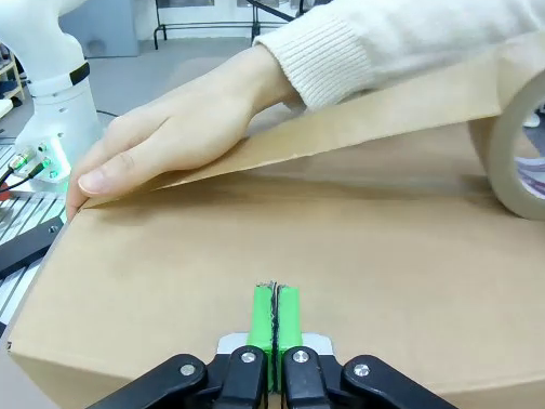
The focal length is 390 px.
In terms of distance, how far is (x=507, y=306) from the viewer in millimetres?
168

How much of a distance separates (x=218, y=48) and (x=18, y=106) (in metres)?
1.954

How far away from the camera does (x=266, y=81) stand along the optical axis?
23.2cm

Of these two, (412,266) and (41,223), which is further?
(41,223)

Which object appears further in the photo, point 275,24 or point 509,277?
point 275,24

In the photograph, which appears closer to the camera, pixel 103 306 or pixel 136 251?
pixel 103 306

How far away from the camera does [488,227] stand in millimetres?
213

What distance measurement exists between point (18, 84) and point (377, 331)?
13.498ft

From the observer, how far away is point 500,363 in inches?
5.62

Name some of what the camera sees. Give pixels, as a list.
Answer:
- tape roll (543,155)

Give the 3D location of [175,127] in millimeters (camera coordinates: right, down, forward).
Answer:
(-54, -43, 213)

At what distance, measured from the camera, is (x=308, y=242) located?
0.667 ft

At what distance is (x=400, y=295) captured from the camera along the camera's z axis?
0.174 m

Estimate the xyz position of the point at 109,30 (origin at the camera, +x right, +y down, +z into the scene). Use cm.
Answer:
(-152.4, -164.1, 323.1)

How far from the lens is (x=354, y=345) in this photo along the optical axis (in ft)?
0.482

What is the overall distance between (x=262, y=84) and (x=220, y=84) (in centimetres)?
2.6

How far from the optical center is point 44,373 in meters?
0.152

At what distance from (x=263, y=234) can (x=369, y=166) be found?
98 mm
